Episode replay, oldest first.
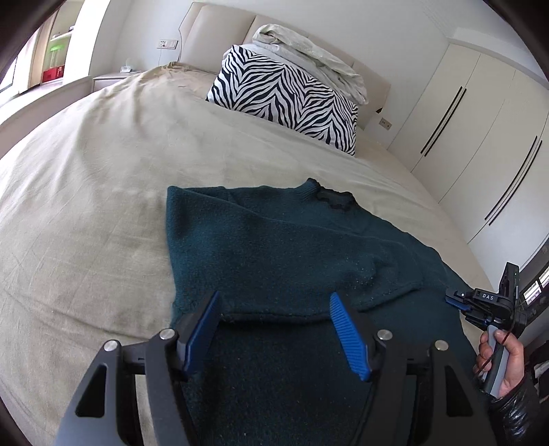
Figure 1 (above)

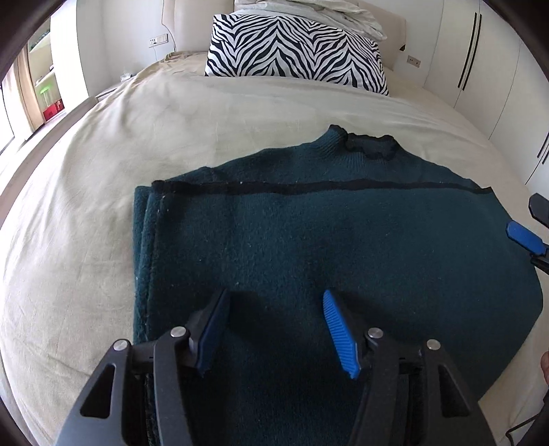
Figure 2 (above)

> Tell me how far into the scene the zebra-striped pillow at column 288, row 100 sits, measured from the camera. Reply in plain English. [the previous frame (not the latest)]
The distance from the camera to the zebra-striped pillow at column 288, row 100 is 0.61 meters.
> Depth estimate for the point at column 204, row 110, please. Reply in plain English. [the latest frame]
The range from the camera to the point at column 204, row 110 is 0.28 meters.
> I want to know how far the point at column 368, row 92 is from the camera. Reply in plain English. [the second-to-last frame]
The picture puts the point at column 368, row 92 at a depth of 1.49 meters.
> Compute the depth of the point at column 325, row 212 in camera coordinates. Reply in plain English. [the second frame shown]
The camera is separated from the point at column 325, row 212 by 0.15 meters.
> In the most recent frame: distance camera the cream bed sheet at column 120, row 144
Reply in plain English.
Looking through the camera, the cream bed sheet at column 120, row 144 is about 0.22 meters away.
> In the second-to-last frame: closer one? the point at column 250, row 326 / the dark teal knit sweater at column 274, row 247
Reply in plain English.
Comparing how far the point at column 250, row 326 and the dark teal knit sweater at column 274, row 247 are from the camera, the nearer is the point at column 250, row 326.
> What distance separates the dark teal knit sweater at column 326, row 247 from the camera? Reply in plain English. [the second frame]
The range from the camera to the dark teal knit sweater at column 326, row 247 is 0.13 meters.
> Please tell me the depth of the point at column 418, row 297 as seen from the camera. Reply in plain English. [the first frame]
From where the picture was taken, the point at column 418, row 297 is about 0.27 meters away.
